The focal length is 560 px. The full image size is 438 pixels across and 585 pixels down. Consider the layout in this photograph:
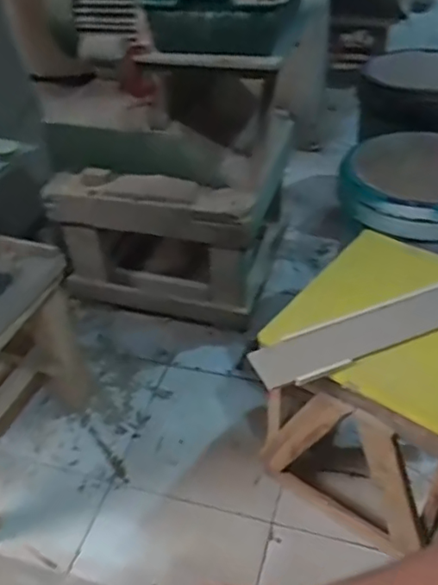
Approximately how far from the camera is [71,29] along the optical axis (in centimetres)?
112.2

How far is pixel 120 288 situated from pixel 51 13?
57.9cm

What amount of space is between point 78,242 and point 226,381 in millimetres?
454

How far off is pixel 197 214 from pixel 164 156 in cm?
14.6

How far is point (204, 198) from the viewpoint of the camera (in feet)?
3.688

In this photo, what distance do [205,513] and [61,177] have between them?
753mm

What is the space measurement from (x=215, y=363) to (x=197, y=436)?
0.195 meters

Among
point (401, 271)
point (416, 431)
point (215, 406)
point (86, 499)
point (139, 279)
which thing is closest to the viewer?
point (416, 431)

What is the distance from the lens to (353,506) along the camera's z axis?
3.083 ft

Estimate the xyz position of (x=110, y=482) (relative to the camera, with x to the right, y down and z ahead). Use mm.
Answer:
(-200, 352, 1018)

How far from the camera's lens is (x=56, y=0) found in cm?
111.0

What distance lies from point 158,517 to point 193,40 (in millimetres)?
798

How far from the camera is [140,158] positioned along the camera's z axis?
1169 millimetres

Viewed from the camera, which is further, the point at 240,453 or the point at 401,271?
the point at 240,453

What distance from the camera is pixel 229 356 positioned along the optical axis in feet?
4.079

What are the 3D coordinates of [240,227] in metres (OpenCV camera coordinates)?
(0.040, -0.125, 1.089)

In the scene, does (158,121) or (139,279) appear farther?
(139,279)

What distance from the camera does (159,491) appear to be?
1003 millimetres

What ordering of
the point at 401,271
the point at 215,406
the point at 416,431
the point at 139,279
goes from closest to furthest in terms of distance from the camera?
the point at 416,431 → the point at 401,271 → the point at 215,406 → the point at 139,279

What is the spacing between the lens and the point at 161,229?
1.137 meters

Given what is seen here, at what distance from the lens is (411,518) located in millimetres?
781

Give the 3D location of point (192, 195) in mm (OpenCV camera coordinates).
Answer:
(-53, -192, 1123)

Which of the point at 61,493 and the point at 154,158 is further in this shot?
the point at 154,158
